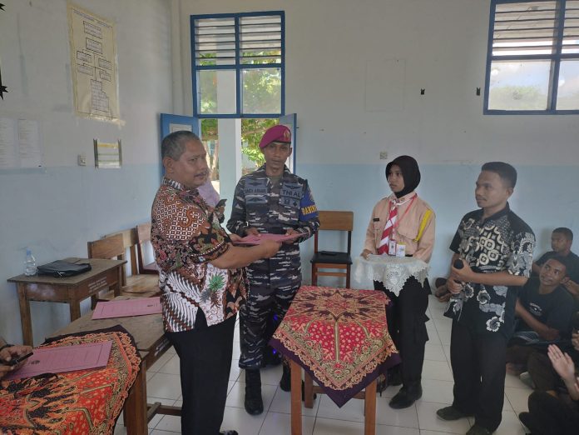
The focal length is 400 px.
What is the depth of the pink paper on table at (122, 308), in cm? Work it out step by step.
Edge pixels: (93, 311), (161, 304)
True size ≈ 34.8 cm
Apparent size = √((161 - 93)² + (311 - 304)²) = 68 px
Distance = focal length · true size / apparent size = 400 · 34.8 / 68 = 204.7 cm
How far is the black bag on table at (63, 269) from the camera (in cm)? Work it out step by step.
Edge pixels: (36, 270), (91, 266)
True size ≈ 39.5 cm
Apparent size = √((91 - 36)² + (270 - 266)²) = 55 px
Distance = focal length · true size / apparent size = 400 · 39.5 / 55 = 287.3 cm
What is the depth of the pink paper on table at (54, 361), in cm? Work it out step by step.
Edge pixels: (17, 366), (109, 354)
True size ≈ 33.0 cm
Apparent size = √((109 - 17)² + (366 - 354)²) = 93 px
Distance = focal length · true size / apparent size = 400 · 33.0 / 93 = 141.9 cm
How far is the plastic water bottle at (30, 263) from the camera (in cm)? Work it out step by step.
Edge pixels: (29, 248), (30, 275)
True size ≈ 19.5 cm
Apparent size = √((30 - 29)² + (275 - 248)²) = 27 px
Distance = focal length · true size / apparent size = 400 · 19.5 / 27 = 288.9 cm
